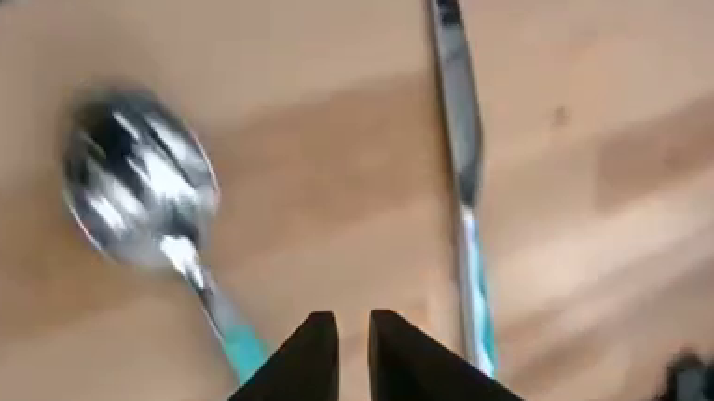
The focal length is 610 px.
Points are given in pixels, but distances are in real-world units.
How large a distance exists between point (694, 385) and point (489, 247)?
8.87 inches

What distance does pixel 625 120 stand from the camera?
0.292 meters

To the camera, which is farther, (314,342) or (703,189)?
(703,189)

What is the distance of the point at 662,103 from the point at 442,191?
137 millimetres

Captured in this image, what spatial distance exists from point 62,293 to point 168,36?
0.080m

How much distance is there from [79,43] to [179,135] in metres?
0.035

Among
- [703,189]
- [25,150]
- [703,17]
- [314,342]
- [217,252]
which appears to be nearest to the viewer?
[314,342]

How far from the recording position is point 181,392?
0.654 feet

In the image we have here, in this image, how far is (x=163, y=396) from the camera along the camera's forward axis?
0.195 metres

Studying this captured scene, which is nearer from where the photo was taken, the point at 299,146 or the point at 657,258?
the point at 299,146

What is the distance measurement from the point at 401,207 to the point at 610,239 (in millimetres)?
137

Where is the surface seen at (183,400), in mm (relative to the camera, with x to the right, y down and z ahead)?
(-60, 69, 200)

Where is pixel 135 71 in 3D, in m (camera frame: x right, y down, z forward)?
(-0.062, -0.036, 0.165)

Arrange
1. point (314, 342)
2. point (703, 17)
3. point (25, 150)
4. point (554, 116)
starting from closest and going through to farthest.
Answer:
1. point (314, 342)
2. point (25, 150)
3. point (554, 116)
4. point (703, 17)

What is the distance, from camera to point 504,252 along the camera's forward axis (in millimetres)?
271

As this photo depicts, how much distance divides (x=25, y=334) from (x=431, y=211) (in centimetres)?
14.9

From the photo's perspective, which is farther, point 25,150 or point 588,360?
point 588,360

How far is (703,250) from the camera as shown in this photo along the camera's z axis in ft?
1.210

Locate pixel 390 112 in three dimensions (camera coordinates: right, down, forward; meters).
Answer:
(0.011, -0.031, 0.217)

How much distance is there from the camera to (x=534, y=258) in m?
0.283

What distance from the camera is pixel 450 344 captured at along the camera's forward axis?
26.7 cm

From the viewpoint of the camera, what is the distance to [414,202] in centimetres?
23.4

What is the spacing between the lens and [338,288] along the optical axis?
225 millimetres
